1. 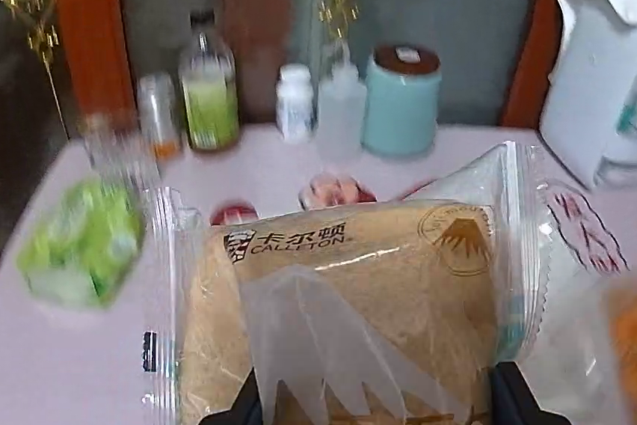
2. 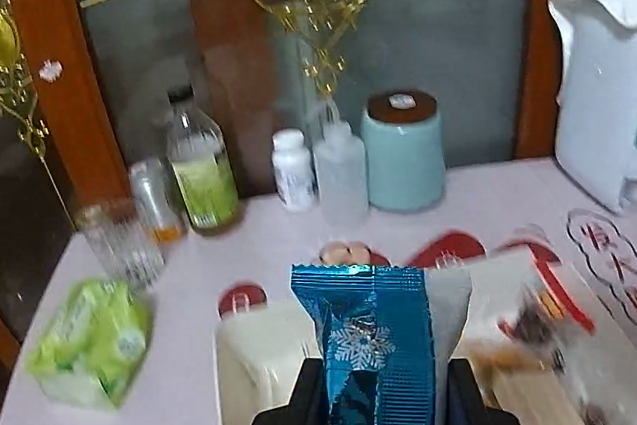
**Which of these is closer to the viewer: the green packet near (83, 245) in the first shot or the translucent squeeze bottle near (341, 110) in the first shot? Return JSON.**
{"result": "green packet"}

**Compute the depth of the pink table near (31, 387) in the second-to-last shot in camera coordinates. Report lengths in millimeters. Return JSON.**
{"result_mm": 328}

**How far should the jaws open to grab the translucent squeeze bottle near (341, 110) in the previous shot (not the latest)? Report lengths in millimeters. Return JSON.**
{"result_mm": 58}

